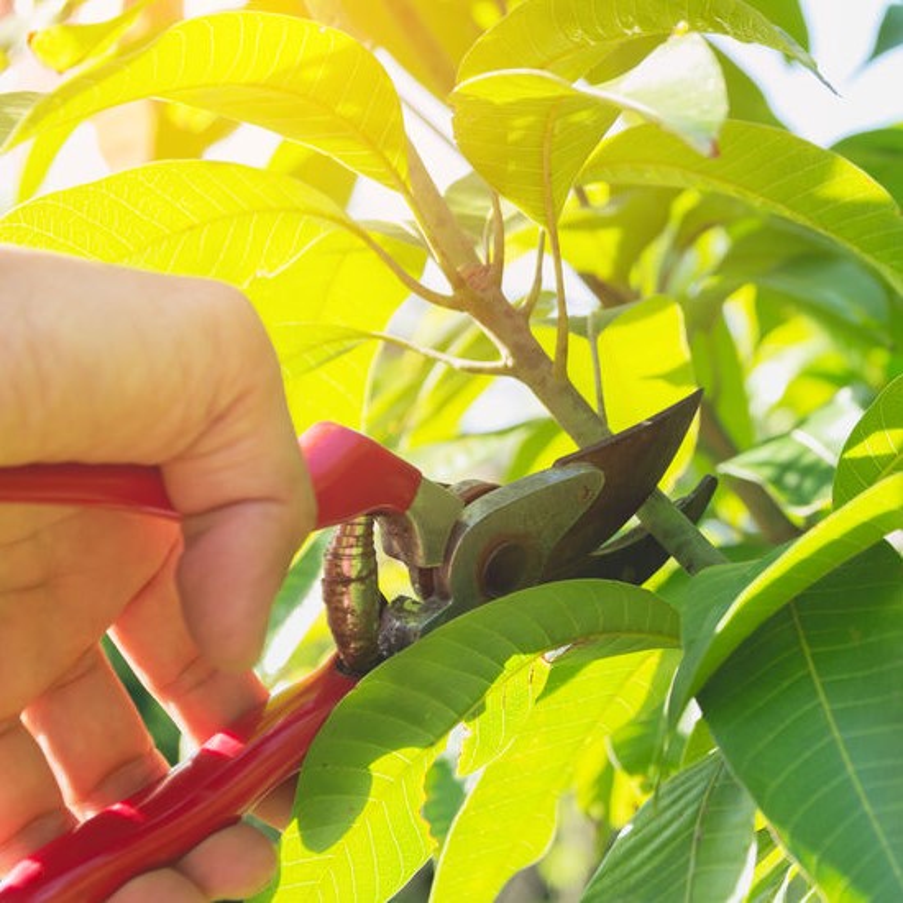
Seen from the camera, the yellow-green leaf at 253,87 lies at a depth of 39.7 cm.
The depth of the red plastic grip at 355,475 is 40.2 cm.
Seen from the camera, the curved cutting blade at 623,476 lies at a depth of 42.5 cm.
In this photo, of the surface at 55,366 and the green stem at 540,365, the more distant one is the green stem at 540,365.
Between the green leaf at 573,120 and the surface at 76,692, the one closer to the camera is the green leaf at 573,120.
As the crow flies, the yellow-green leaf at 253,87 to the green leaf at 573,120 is 6.1 cm.
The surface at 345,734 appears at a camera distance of 38.3 cm.
